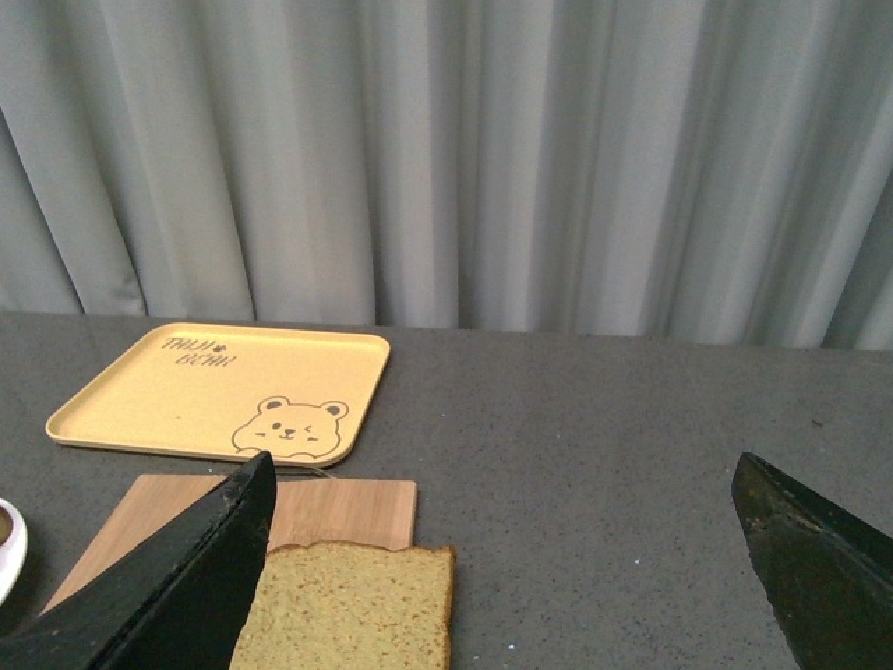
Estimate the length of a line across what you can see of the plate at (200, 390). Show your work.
True span ≈ 30.4 cm
Opposite edges: (90, 383), (368, 402)
Span in pixels = √((368 - 90)² + (402 - 383)²) = 279 px
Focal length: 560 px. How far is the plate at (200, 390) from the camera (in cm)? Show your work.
Depth = focal length × true span / span in pixels = 560 × 30.4 / 279 = 61.0 cm
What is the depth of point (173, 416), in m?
0.558
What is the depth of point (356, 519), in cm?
42.9
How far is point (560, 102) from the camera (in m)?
0.600
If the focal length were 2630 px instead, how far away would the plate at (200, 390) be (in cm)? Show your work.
Depth = focal length × true span / span in pixels = 2630 × 30.4 / 279 = 286.6 cm
